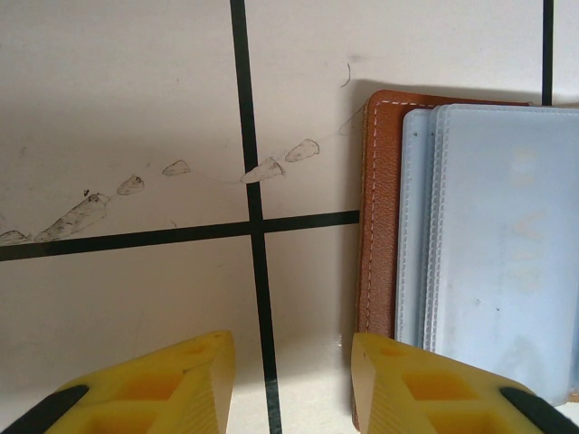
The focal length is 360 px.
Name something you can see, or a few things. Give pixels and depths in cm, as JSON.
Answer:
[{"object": "card holder", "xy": [375, 208], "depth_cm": 10.5}]

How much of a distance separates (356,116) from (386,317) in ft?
0.205

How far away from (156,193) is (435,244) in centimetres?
8.1

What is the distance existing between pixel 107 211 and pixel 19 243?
2.4 centimetres

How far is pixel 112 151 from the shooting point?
0.313ft

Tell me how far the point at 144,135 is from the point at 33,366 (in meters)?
0.071

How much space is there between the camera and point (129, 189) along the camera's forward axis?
0.097 m

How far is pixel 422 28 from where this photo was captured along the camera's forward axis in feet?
0.353

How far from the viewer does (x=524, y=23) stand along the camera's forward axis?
0.372 ft

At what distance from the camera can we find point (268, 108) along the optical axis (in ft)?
0.334

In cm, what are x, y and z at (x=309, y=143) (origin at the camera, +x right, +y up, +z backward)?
(0.6, 2.2, -10.5)

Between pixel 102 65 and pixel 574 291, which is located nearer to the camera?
pixel 102 65

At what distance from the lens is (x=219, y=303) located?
0.105 meters

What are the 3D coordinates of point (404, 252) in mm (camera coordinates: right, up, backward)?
(35, -10, -107)

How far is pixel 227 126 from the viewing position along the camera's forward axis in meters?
0.100

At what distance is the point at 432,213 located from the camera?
0.340 ft

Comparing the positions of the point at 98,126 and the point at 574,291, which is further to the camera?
the point at 574,291
